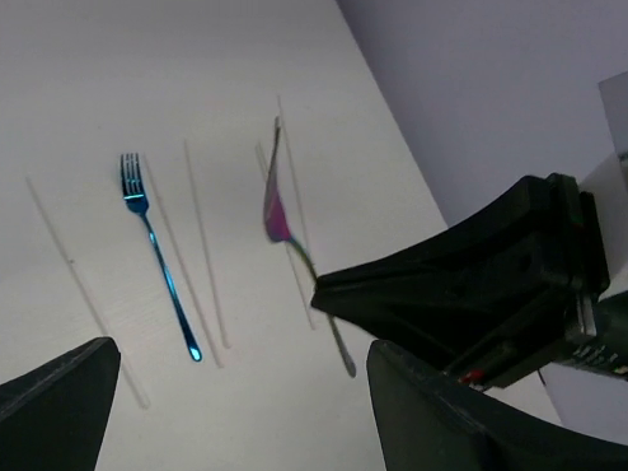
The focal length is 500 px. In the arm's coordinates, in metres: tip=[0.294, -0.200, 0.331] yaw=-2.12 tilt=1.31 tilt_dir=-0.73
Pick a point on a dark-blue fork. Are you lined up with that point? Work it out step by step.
Dark-blue fork: pixel (136, 201)
Where the gripper would land, going straight down: (34, 429)
Error right in the image: about 0.058 m
Error up in the image: about 0.221 m
Image right, in the arm's axes = (cos(yaw), sin(yaw)) = (cos(-2.12), sin(-2.12)) = (-0.522, -0.853)
Image up, in the arm's axes = (-sin(yaw), cos(yaw)) = (0.853, -0.522)
Move = error right * image right + error up * image up = 0.058 * (-0.522, -0.853) + 0.221 * (0.853, -0.522) = (0.158, -0.165) m
Goal = tip + move = (0.294, -0.200) + (0.158, -0.165) = (0.452, -0.365) m
Length of the move = sqrt(0.158^2 + (-0.165)^2) = 0.228 m
Lined up (within 0.02 m)? 0.228 >= 0.02, so no
